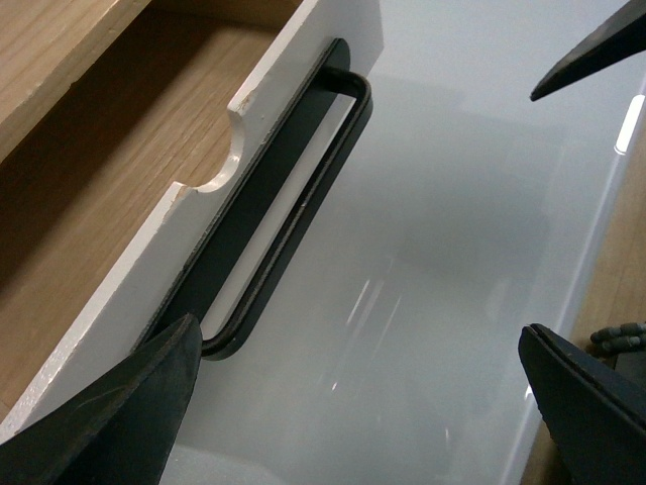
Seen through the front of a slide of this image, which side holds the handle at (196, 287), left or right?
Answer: left
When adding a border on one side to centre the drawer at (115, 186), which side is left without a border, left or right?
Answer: right
